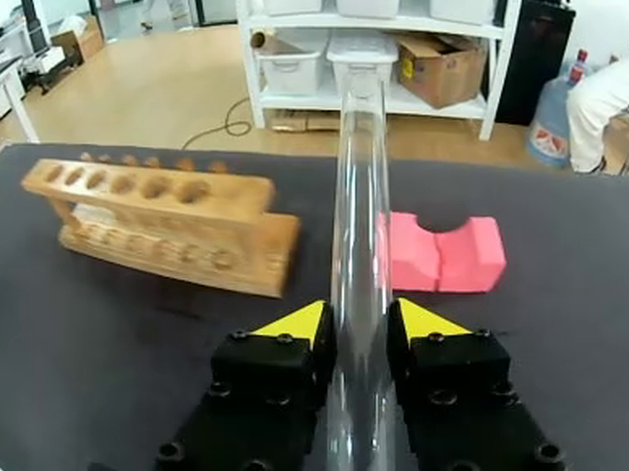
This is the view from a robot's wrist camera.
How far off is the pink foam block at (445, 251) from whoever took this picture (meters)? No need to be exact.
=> 0.23 m
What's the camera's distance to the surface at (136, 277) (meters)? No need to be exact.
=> 0.27 m
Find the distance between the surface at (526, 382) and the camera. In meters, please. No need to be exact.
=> 0.18 m
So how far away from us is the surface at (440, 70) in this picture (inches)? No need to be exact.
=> 48 in
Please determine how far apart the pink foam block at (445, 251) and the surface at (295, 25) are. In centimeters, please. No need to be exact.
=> 131 cm
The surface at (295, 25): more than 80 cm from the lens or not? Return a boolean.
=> True
